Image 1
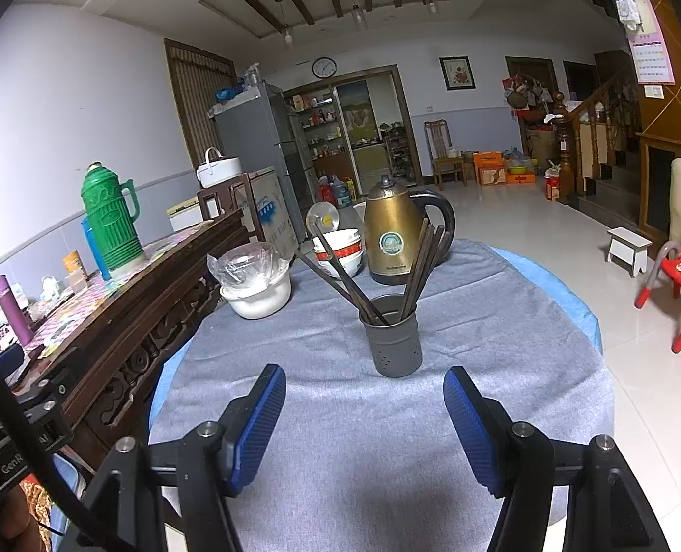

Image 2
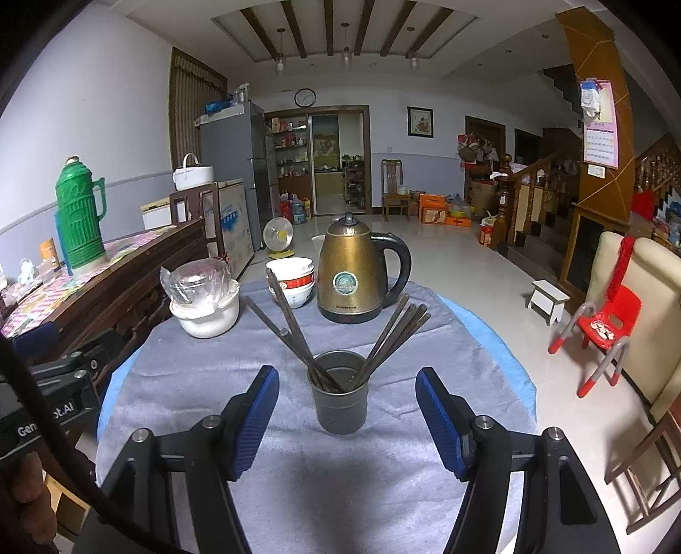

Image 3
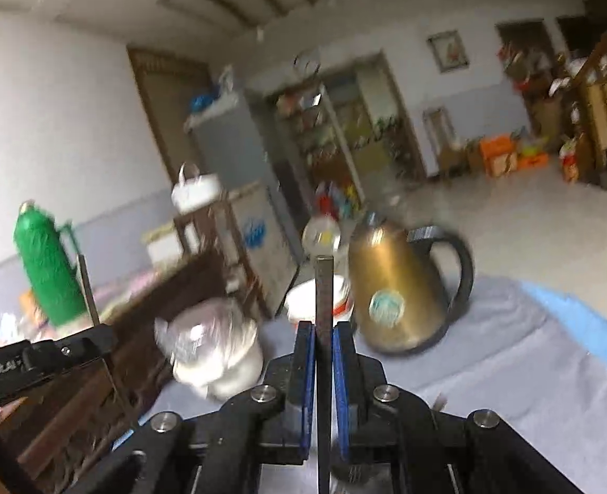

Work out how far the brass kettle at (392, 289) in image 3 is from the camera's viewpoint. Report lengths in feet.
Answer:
1.5 feet
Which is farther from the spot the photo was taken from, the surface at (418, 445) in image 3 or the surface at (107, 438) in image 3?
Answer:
the surface at (107, 438) in image 3
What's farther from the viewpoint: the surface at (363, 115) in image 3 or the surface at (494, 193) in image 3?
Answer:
the surface at (363, 115) in image 3
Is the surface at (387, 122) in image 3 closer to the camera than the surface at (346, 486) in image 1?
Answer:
no
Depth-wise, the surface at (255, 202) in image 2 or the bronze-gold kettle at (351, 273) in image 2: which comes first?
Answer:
the bronze-gold kettle at (351, 273) in image 2
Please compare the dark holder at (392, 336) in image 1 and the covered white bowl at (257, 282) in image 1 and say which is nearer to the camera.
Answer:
the dark holder
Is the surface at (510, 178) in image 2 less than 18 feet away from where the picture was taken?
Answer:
yes
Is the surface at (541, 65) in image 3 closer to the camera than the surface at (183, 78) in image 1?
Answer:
no
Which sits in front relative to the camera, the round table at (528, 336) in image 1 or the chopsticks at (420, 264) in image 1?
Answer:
the chopsticks
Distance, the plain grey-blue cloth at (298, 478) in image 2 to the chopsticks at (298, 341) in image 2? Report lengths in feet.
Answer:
0.6 feet
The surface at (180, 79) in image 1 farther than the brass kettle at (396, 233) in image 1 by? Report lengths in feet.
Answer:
5.1 feet
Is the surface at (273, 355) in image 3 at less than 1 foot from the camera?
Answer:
no
